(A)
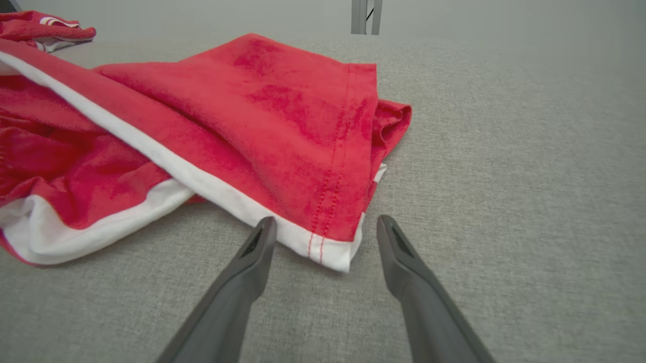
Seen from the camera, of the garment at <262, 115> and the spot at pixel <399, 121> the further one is the spot at pixel <399, 121>.
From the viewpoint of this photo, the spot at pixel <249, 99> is 0.147 m away.
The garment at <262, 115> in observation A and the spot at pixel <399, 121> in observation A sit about 0.083 m from each other.
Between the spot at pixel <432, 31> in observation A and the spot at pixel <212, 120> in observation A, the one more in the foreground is the spot at pixel <212, 120> in observation A.
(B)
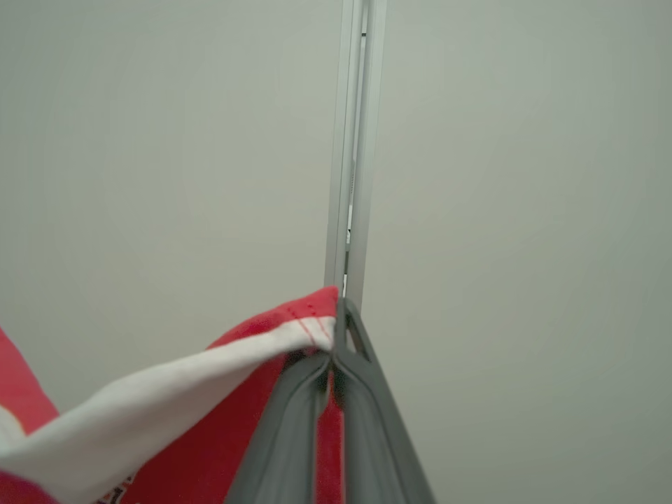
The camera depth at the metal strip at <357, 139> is 0.627 m.
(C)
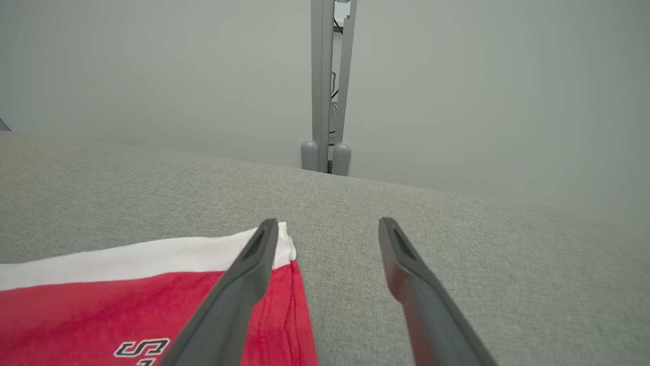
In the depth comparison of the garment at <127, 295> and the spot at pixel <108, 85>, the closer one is the garment at <127, 295>.
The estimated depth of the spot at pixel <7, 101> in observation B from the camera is 0.753 m.
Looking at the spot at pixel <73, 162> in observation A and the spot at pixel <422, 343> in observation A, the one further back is the spot at pixel <73, 162> in observation A.
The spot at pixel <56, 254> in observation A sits 0.109 m from the camera.
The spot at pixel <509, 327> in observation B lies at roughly 0.583 m from the camera.
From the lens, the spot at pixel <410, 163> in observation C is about 0.550 m away.
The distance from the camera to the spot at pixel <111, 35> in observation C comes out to 0.476 m.
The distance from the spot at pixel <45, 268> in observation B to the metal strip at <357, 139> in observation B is 0.732 m.
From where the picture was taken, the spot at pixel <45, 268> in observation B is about 0.740 m away.
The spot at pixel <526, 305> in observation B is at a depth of 0.579 m.
